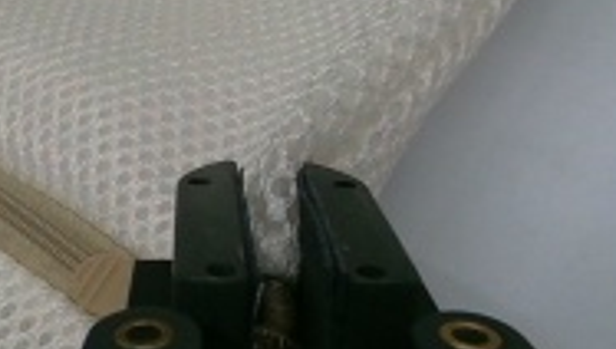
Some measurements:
From point (462, 241), how far is point (548, 297)? Report lengths in m. Tell me briefly. Straight line: 0.018 metres.
Point (568, 235) nearer to the lens than point (347, 255)? Answer yes or no. No
Kindly provide the distance between point (568, 235) and point (518, 324). Report lengths in m. Tell me briefly. About 0.022 metres apart.
Point (528, 90) — depth? Report lengths in m. Tell me briefly. Depth: 0.165 metres.
